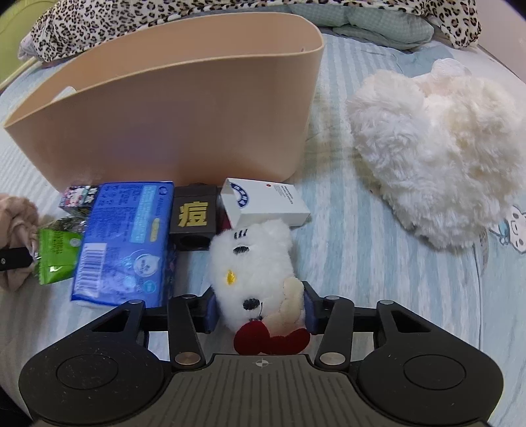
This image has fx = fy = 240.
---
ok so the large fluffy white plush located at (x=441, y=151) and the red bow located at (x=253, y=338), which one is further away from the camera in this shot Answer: the large fluffy white plush
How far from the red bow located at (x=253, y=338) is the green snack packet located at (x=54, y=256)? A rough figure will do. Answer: approximately 161 millimetres
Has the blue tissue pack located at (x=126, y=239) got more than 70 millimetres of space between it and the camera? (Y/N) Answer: Y
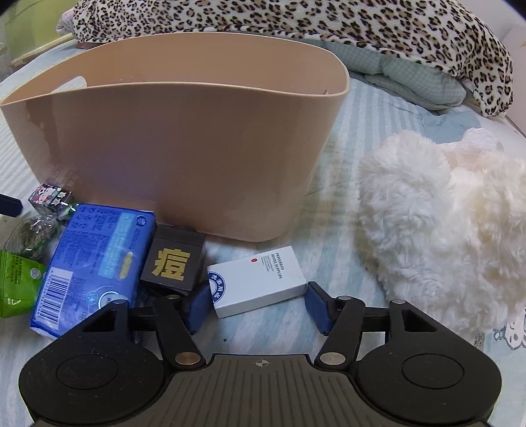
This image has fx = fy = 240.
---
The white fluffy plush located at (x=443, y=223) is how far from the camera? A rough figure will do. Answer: approximately 116 millimetres
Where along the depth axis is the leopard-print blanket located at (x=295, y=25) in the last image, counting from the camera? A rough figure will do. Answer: approximately 413 millimetres
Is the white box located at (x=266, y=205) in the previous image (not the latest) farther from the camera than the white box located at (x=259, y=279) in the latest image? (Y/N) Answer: Y
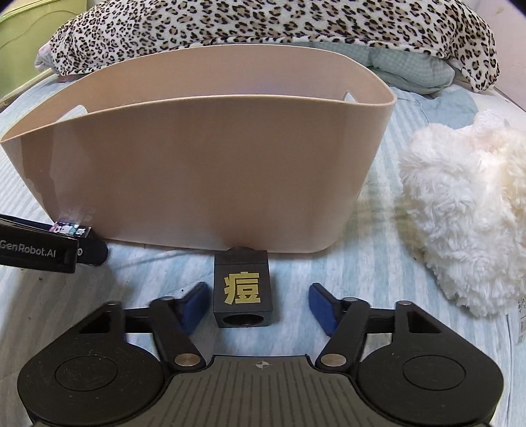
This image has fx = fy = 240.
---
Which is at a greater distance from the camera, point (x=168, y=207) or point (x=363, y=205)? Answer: point (x=363, y=205)
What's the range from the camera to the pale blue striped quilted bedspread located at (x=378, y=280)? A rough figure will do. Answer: approximately 162 millimetres
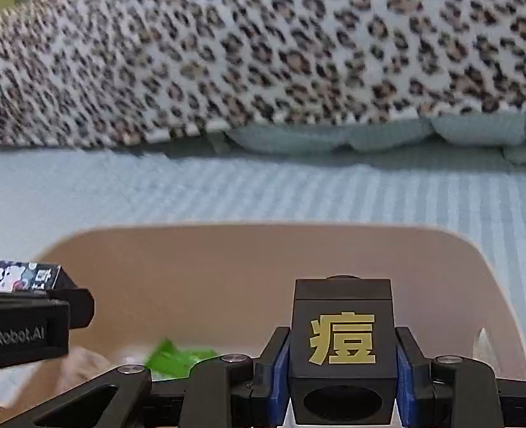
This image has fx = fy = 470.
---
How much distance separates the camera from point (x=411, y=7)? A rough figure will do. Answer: approximately 522 millimetres
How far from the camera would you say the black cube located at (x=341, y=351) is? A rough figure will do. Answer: approximately 118 millimetres
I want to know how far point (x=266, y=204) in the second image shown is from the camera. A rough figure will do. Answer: approximately 140 millimetres
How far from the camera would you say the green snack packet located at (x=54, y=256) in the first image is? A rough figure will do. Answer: approximately 138 millimetres
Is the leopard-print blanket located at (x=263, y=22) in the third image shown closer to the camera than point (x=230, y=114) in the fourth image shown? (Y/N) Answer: Y
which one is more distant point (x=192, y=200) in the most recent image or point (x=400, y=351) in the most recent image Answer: point (x=192, y=200) in the most recent image
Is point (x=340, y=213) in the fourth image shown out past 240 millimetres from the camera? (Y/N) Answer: Y
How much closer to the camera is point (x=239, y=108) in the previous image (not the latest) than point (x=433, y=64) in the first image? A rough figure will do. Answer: 73 millimetres
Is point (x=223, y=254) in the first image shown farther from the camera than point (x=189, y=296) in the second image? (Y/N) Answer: Y
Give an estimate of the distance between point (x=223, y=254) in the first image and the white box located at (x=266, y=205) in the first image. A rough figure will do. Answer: approximately 46 millimetres
